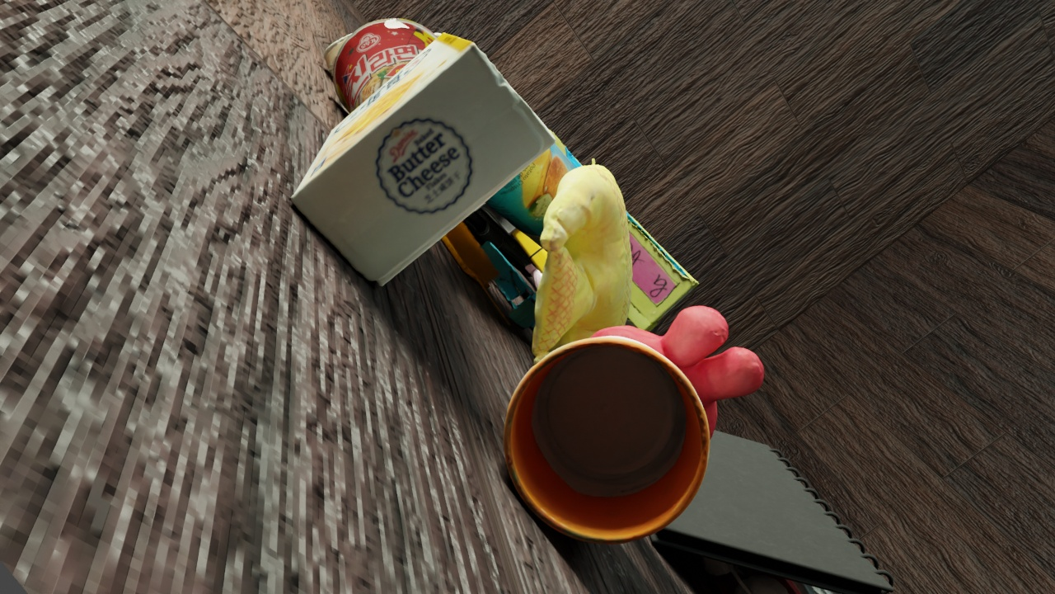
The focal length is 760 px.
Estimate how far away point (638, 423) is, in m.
0.309
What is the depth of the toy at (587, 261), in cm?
56.4
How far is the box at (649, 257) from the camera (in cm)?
79.9
